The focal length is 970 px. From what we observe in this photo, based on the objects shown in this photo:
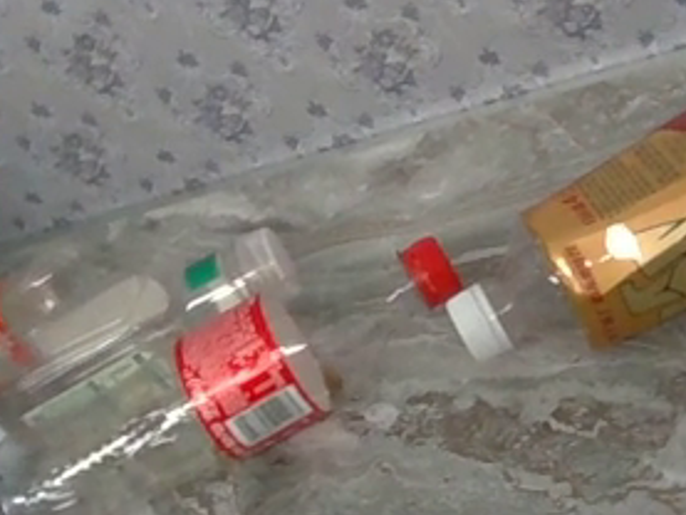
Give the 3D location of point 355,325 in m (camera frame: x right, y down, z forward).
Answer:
(0.006, 0.033, 0.490)

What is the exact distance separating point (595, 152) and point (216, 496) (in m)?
0.250

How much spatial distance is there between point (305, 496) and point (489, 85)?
271 mm

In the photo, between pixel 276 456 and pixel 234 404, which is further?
pixel 276 456

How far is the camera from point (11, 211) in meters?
0.714

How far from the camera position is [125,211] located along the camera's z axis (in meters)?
0.686

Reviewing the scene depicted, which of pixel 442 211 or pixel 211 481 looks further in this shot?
pixel 442 211

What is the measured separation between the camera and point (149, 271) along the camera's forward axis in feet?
1.977

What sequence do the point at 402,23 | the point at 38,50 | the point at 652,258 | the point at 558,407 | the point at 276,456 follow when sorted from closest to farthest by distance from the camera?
1. the point at 652,258
2. the point at 558,407
3. the point at 276,456
4. the point at 402,23
5. the point at 38,50

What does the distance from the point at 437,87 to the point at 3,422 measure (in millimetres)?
307

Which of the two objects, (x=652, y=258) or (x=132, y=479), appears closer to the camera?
(x=652, y=258)

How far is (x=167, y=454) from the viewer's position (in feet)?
1.615

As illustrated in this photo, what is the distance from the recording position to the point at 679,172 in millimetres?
369

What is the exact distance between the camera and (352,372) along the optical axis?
0.471 metres

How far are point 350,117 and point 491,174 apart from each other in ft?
0.415

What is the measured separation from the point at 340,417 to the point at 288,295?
76 mm

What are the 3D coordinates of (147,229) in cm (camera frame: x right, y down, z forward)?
(-12.7, -2.0, 63.5)

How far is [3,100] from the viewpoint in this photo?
2.079ft

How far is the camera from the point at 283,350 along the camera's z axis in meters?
0.422

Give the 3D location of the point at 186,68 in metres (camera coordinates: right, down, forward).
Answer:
(-0.097, -0.118, 0.596)

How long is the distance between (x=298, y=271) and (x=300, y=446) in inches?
4.43

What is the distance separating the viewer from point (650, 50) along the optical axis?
0.543 metres

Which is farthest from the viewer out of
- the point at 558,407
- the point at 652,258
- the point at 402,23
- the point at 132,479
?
the point at 402,23
